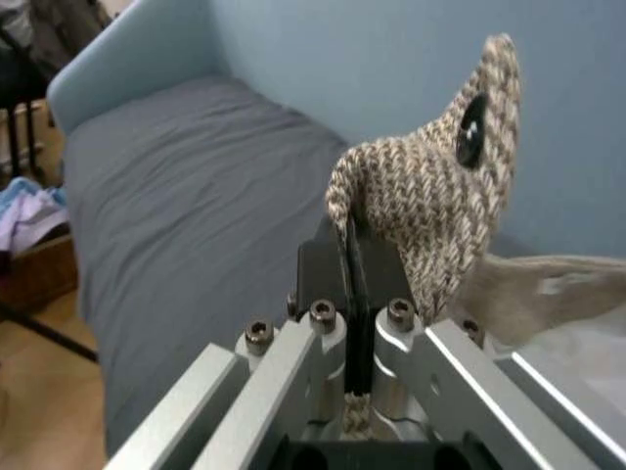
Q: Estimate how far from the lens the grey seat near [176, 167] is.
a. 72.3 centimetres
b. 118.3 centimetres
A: a. 72.3 centimetres
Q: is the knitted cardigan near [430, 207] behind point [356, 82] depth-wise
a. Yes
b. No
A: b. No
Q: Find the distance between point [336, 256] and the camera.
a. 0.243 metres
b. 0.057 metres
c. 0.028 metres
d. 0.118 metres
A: d. 0.118 metres
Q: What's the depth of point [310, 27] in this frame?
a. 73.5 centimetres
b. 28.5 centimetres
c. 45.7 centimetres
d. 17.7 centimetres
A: a. 73.5 centimetres
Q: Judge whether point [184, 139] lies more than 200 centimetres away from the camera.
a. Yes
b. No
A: b. No
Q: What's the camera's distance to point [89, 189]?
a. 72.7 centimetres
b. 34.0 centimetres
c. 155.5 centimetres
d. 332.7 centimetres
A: a. 72.7 centimetres
